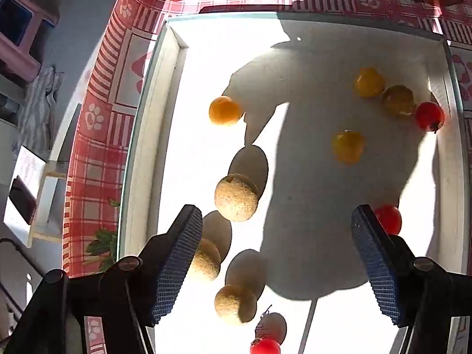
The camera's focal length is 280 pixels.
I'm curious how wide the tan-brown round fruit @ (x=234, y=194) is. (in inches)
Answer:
My estimate is 1.0 in.
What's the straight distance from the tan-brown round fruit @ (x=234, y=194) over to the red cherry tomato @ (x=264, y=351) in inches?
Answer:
I get 3.9 in.
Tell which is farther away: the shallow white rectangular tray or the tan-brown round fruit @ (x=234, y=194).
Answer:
My answer is the shallow white rectangular tray.
